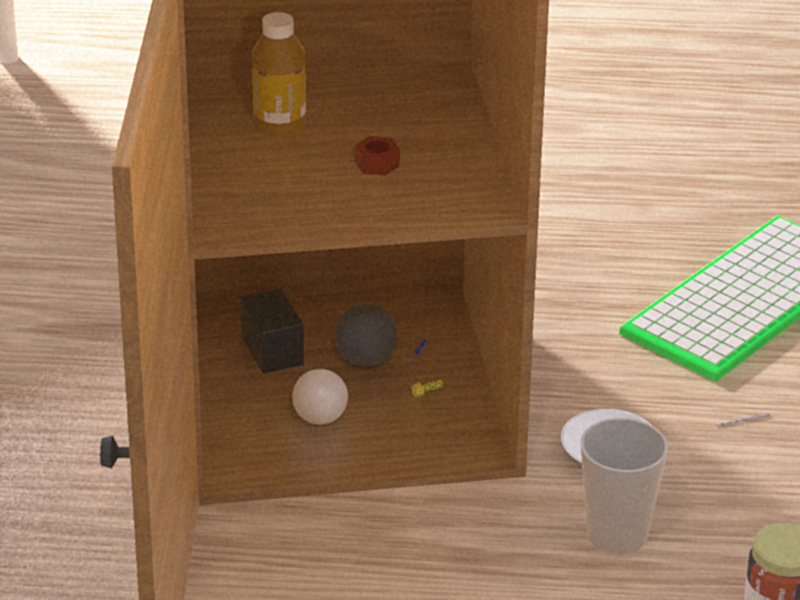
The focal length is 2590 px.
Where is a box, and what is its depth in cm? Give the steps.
Location: (272, 331)
Edges: (264, 292), (281, 369)
Size in the image = √((281 − 264)² + (369 − 292)²) = 79 px
True size ≈ 8.7 cm
Depth = focal length × true size / size in the image = 2590 × 8.7 / 79 = 285.2 cm
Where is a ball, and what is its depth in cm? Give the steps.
Location: (320, 396)
Edges: (293, 396), (347, 396)
Size in the image = 347 − 293 = 54 px
True size ≈ 5.5 cm
Depth = focal length × true size / size in the image = 2590 × 5.5 / 54 = 263.8 cm
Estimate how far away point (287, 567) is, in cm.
251.3
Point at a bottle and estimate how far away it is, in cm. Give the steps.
Location: (278, 78)
Edges: (277, 13), (280, 135)
Size in the image = √((280 − 277)² + (135 − 13)²) = 122 px
True size ≈ 12.3 cm
Depth = focal length × true size / size in the image = 2590 × 12.3 / 122 = 261.1 cm
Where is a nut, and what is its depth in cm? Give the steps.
Location: (377, 155)
Edges: (355, 156), (399, 156)
Size in the image = 399 − 355 = 44 px
True size ≈ 4.3 cm
Depth = focal length × true size / size in the image = 2590 × 4.3 / 44 = 253.1 cm
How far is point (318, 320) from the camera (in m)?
2.834
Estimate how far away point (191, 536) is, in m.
2.520
